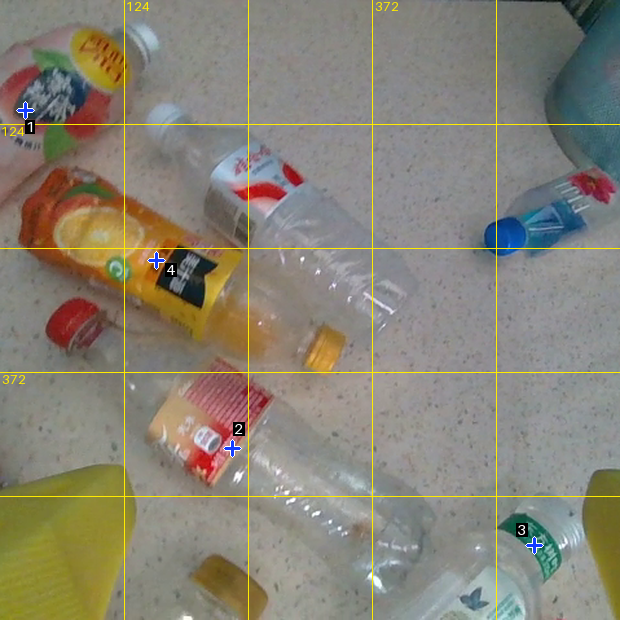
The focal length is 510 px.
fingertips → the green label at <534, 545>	26 cm
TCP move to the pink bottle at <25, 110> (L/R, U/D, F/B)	left by 21 cm, up by 4 cm, forward by 27 cm
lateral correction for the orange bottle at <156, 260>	left by 12 cm
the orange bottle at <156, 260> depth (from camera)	29 cm
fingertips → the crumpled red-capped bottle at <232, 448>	18 cm
